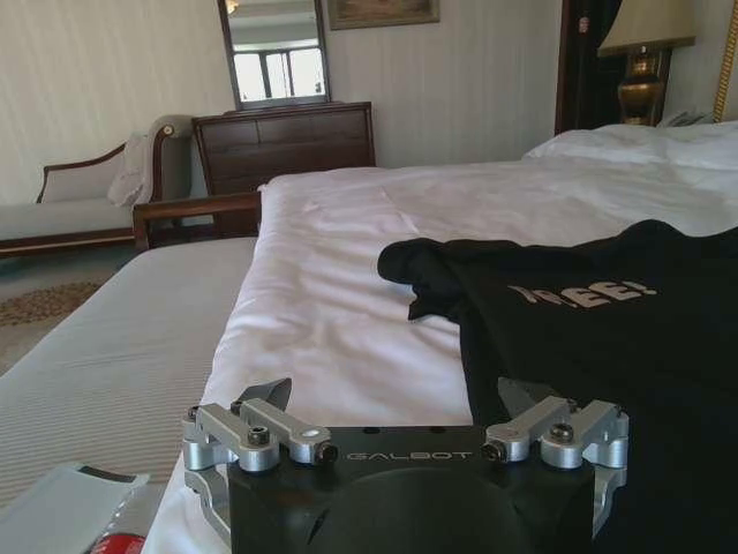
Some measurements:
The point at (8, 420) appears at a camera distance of 67.1 cm.
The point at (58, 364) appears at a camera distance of 83.2 cm.
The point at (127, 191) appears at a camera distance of 288.8 cm.
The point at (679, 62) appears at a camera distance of 239.5 cm.
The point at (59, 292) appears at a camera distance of 261.0 cm.
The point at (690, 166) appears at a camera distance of 116.8 cm.
